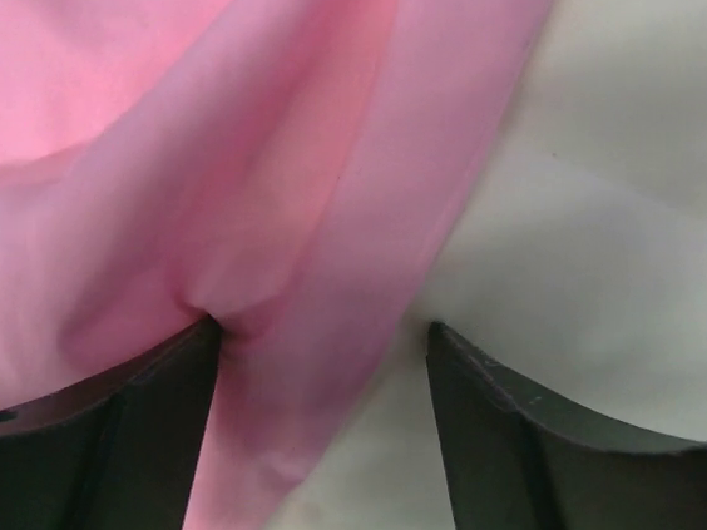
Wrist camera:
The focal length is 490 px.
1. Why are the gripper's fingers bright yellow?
They aren't yellow; the gripper's fingers are dark, close to black.
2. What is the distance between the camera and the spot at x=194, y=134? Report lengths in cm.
12.4 centimeters
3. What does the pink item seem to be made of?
It seems to be made of thin, soft fabric.
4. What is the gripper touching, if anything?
Its left finger seems to be touching the creased pink cloth.
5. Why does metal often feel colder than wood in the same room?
Metal conducts heat away from your skin faster than wood does.
